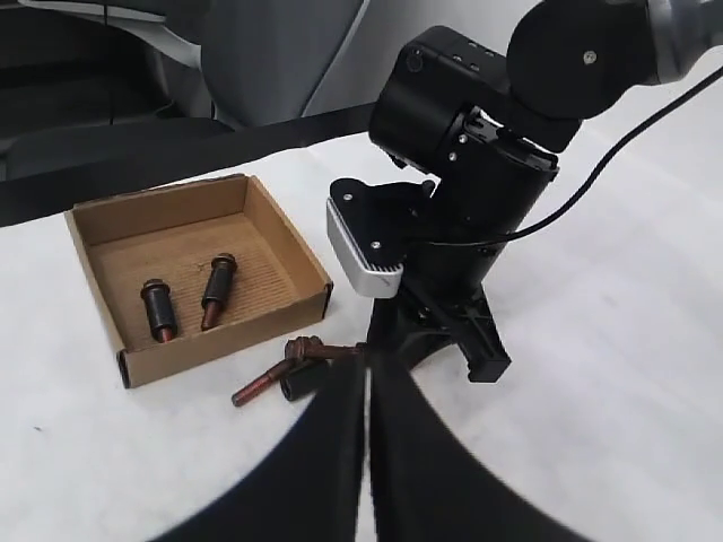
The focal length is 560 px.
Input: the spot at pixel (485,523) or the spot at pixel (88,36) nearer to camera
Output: spot at pixel (485,523)
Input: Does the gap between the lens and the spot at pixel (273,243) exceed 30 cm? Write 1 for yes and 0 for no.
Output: 1
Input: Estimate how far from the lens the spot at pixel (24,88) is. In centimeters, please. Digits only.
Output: 182.4
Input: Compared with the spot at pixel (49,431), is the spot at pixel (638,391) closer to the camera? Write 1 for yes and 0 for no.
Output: 0
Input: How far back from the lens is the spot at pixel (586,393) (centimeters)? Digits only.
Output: 42.4
